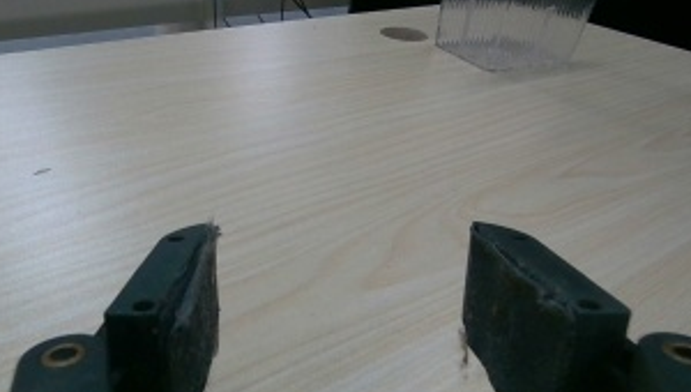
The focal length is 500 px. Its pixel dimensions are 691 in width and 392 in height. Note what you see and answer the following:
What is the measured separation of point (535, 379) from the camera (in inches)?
3.11

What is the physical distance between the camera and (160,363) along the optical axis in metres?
0.07

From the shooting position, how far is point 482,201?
0.876ft

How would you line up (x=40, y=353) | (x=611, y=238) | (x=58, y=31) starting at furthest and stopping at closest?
(x=58, y=31), (x=611, y=238), (x=40, y=353)

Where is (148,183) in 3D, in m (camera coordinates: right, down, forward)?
(-0.100, -0.006, 0.247)

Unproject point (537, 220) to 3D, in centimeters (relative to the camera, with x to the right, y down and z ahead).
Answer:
(9.6, 1.3, 25.9)

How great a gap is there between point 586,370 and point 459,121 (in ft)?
0.95

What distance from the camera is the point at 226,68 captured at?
1.295 feet

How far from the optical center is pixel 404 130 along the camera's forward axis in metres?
0.33

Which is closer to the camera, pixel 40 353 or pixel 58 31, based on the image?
pixel 40 353

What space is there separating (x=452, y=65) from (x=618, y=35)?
257 millimetres

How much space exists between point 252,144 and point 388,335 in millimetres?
154

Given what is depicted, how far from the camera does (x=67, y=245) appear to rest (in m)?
0.20

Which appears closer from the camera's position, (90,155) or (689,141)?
(90,155)

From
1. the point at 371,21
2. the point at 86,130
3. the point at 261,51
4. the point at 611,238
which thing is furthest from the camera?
the point at 371,21

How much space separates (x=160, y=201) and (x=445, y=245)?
0.447 feet

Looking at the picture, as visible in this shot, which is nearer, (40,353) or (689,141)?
(40,353)

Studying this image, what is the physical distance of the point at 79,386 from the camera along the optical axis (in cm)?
6.0

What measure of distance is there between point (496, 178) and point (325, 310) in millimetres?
145

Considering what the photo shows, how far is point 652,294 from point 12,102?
14.52 inches

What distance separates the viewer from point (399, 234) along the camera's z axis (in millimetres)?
236

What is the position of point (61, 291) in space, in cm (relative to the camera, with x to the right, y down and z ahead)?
(-10.8, 3.6, 18.0)

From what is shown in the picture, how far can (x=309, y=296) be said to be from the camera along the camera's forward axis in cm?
19.4
